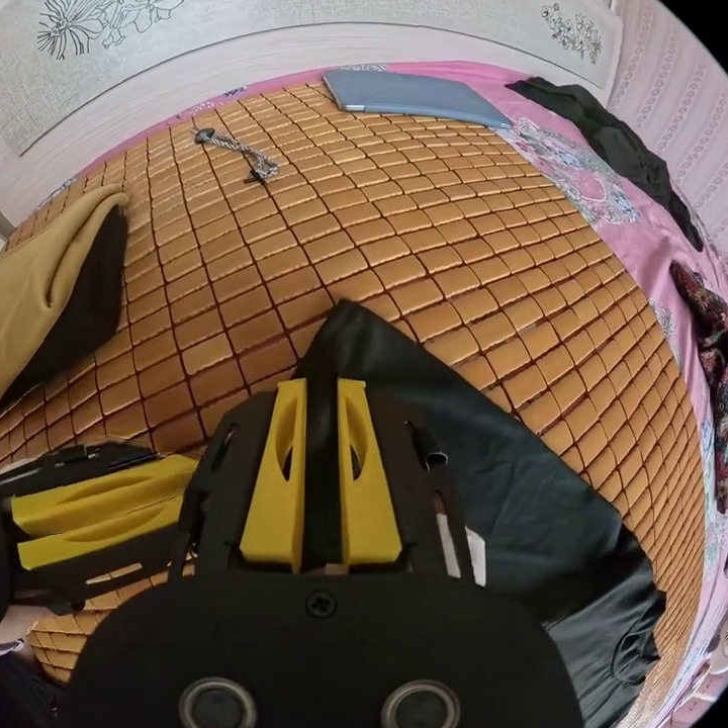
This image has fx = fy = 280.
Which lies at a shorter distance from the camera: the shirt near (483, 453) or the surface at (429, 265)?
The shirt near (483, 453), by the look of it.

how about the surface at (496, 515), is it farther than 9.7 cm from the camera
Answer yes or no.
Yes

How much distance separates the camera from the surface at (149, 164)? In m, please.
Its depth is about 0.253 m.

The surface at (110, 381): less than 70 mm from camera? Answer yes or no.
No

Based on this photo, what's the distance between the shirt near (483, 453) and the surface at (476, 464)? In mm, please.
Roughly 9 mm in a straight line.

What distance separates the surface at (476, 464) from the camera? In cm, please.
It's 17.2 cm away.

